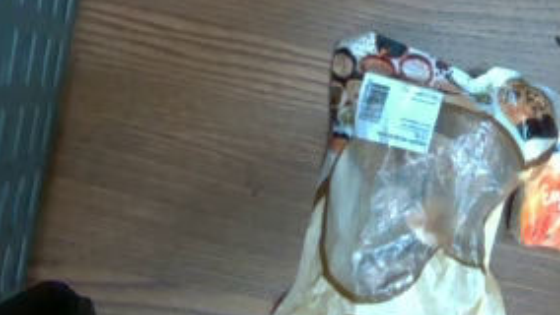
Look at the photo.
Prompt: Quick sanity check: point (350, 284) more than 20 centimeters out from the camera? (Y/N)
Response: Y.

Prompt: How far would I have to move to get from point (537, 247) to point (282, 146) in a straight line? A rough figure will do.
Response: Approx. 17 centimeters.

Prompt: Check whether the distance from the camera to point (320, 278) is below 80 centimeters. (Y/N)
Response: Y.

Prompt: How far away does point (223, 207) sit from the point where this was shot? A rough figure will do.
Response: Approx. 42 centimeters.

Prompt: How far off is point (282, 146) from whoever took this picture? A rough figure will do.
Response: Approx. 41 centimeters.

